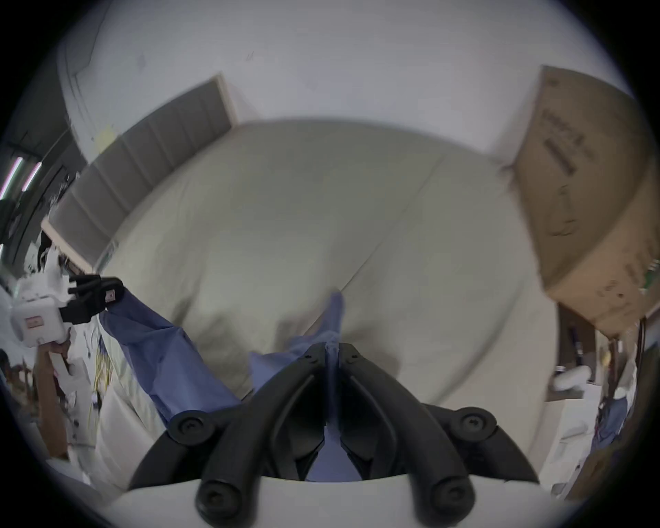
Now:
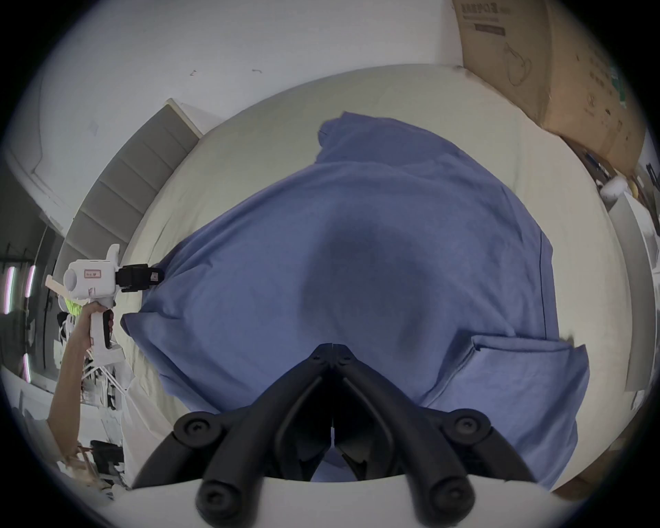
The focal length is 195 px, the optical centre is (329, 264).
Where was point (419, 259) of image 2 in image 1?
hidden
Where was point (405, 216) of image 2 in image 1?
hidden
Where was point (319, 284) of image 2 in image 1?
hidden
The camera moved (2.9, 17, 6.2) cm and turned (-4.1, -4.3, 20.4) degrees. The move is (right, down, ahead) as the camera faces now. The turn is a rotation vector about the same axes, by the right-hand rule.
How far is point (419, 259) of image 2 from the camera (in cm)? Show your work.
Same point in image 1: hidden, so can't triangulate
Estimated depth ≈ 16.1 cm
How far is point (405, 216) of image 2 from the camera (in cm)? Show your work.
Same point in image 1: hidden, so can't triangulate
Estimated depth ≈ 18.0 cm
